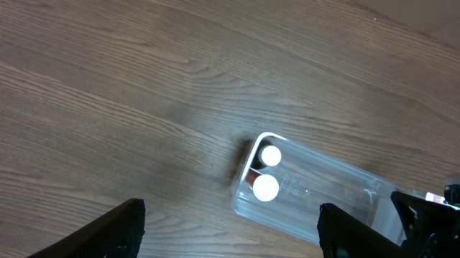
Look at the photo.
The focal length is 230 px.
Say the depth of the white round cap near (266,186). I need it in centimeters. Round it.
Approx. 30 cm.

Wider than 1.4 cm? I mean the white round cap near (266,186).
Yes.

